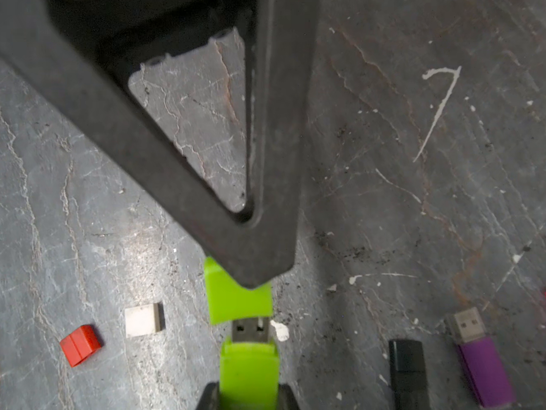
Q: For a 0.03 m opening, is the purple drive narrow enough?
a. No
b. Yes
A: b
